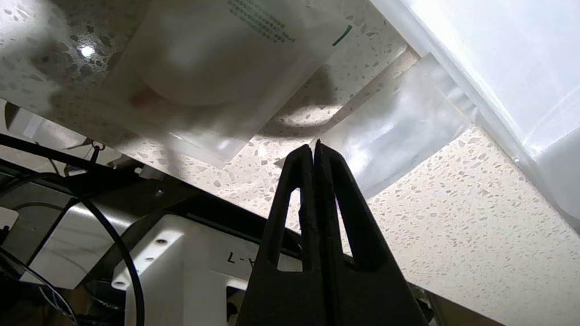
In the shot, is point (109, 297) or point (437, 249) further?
point (109, 297)

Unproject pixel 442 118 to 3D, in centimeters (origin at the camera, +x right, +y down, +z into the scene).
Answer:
(7.3, -2.2, 18.1)

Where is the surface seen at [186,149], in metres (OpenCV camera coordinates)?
(-0.050, -0.007, 0.179)

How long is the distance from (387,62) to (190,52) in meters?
0.084

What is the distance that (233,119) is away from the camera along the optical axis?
6.53 inches

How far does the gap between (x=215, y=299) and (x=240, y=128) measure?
0.213 meters

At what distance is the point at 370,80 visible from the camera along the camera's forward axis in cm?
17.1

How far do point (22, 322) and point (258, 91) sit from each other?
2.124 meters

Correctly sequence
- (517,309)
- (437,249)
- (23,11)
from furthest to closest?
(517,309) > (437,249) > (23,11)

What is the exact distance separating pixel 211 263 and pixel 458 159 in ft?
0.779

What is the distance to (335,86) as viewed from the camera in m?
0.171

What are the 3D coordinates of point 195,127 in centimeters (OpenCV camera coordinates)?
(-4.3, -1.6, 16.8)

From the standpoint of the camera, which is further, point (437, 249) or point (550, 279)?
point (550, 279)

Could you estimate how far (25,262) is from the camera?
0.336 m

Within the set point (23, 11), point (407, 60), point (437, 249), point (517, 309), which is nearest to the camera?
point (23, 11)

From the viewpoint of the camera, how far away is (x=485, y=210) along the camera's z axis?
25.9 cm

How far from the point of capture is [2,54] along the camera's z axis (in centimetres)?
14.0

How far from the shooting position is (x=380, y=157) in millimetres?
190

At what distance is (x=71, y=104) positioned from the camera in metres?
0.158

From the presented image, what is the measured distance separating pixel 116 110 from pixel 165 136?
0.078 feet

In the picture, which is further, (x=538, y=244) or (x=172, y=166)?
(x=538, y=244)

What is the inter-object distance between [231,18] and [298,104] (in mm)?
56

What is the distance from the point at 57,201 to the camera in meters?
0.295
